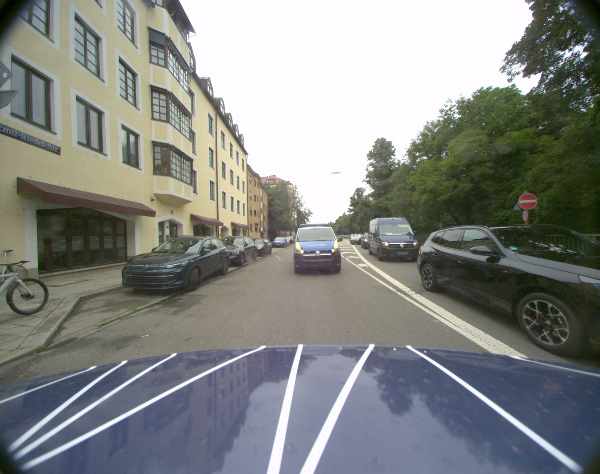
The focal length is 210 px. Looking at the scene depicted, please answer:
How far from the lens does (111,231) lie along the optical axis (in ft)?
34.2

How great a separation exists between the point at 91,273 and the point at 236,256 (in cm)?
572

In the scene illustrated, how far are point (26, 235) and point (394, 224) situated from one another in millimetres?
15124

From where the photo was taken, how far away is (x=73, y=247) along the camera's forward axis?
325 inches

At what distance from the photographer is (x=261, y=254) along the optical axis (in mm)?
16358

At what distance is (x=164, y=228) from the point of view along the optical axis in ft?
44.7

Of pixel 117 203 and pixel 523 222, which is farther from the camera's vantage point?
pixel 523 222

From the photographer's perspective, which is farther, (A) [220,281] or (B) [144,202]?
(B) [144,202]

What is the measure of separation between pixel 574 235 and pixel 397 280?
491 inches

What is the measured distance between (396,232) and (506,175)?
33.3 feet

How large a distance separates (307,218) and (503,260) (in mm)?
59955

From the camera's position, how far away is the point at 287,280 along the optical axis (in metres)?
7.89

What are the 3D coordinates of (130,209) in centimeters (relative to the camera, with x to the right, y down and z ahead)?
(-778, -135, 960)

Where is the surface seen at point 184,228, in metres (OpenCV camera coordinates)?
(-8.48, -0.77, 15.30)

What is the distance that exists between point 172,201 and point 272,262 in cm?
735

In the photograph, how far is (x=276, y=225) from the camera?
53.7m

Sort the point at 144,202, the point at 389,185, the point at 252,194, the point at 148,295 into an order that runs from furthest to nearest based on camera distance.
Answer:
the point at 389,185 → the point at 252,194 → the point at 144,202 → the point at 148,295

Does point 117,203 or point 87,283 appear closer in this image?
point 87,283

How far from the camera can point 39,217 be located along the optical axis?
7166 millimetres

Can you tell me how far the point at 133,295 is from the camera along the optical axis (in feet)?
20.2

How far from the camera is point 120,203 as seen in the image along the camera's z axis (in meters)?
9.72

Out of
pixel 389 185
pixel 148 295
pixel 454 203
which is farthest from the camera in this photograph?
pixel 389 185

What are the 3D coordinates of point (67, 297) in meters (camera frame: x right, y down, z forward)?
(-6.42, 1.60, 5.78)
